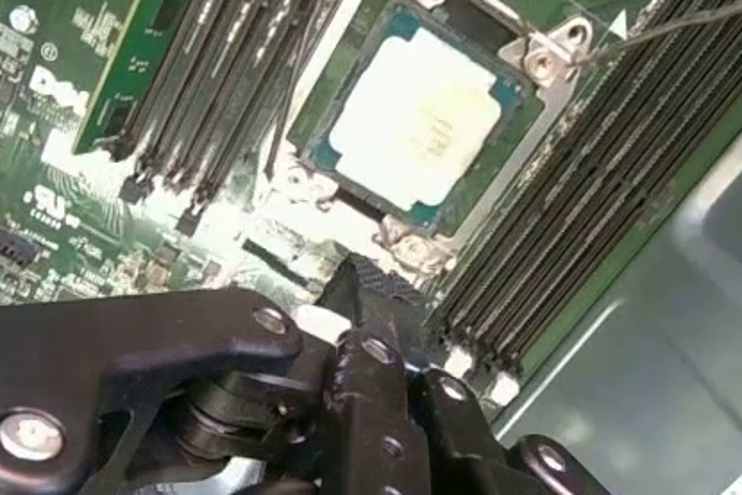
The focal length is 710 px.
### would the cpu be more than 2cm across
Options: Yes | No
Yes

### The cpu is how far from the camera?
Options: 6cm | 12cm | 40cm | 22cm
22cm

